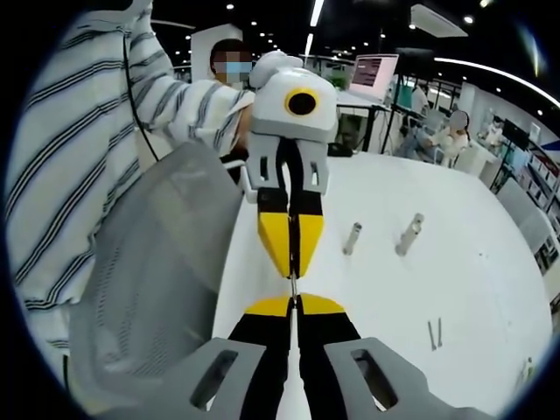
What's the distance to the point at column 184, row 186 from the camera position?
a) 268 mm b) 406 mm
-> a) 268 mm
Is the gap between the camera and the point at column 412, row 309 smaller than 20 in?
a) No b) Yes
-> b) Yes
